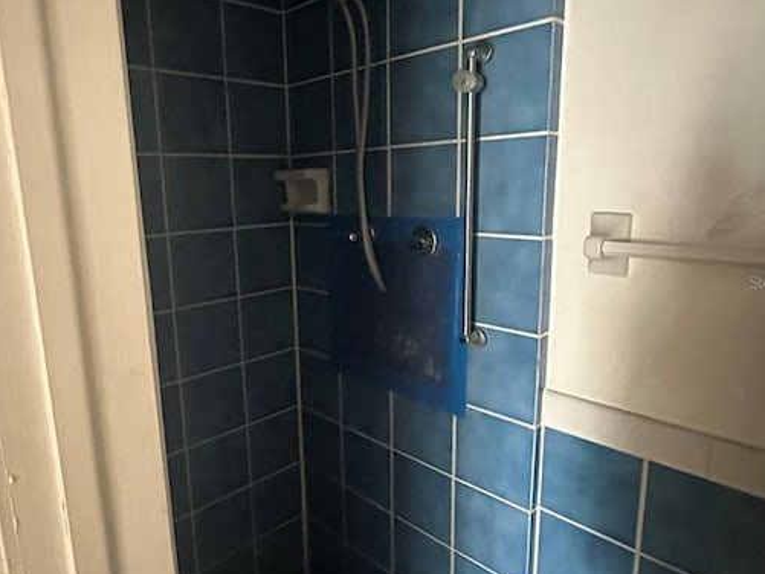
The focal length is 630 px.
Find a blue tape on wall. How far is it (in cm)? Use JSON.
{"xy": [403, 310], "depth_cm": 125.1}
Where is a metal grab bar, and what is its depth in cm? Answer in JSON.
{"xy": [469, 180], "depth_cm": 105.8}
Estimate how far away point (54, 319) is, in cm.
48.9
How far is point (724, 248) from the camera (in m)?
0.84
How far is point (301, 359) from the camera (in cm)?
154.0
